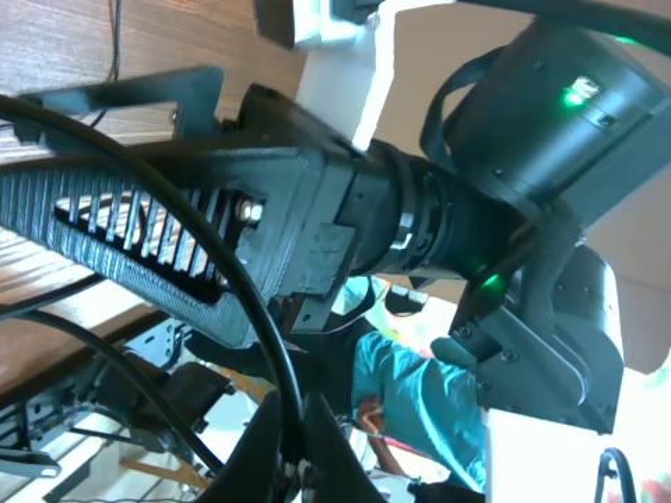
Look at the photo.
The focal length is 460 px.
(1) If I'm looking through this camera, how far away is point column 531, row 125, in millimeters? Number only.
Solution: 170
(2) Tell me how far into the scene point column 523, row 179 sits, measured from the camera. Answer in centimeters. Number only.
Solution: 18.1
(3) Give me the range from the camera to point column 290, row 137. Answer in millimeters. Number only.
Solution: 126
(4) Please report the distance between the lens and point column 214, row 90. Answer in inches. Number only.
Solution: 7.3
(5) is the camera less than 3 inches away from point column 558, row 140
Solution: nope
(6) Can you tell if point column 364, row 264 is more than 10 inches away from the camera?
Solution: nope
